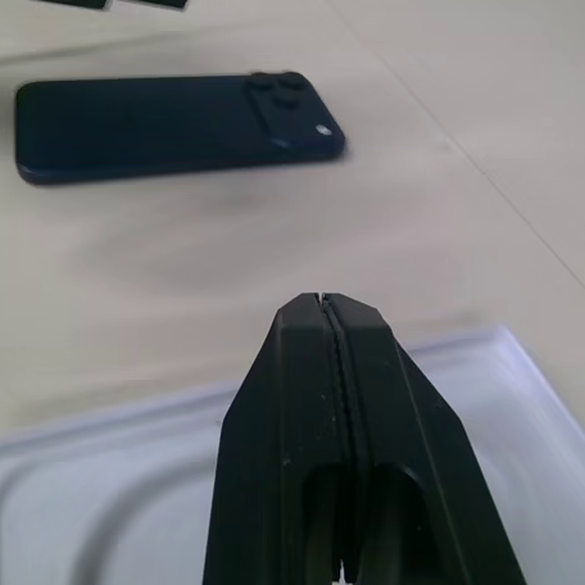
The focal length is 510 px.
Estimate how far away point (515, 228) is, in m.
0.258
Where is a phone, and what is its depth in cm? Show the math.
Location: (64, 141)
Opposite edges: (16, 134), (335, 122)
Apparent size = √((335 - 16)² + (134 - 122)²) = 319 px
True size ≈ 15.7 cm
Depth = focal length · true size / apparent size = 510 · 15.7 / 319 = 25.1 cm
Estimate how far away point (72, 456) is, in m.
0.155
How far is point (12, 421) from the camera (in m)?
0.160
